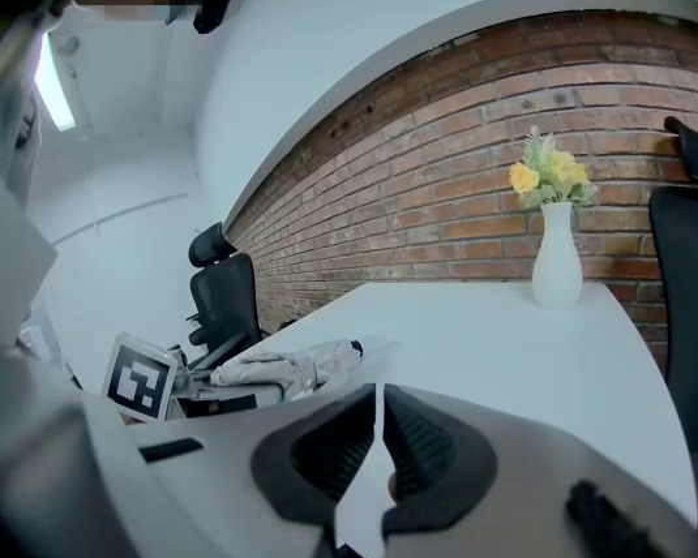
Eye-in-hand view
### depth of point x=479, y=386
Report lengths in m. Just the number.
0.201

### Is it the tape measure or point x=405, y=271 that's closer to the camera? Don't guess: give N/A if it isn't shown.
N/A

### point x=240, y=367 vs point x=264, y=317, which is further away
point x=264, y=317

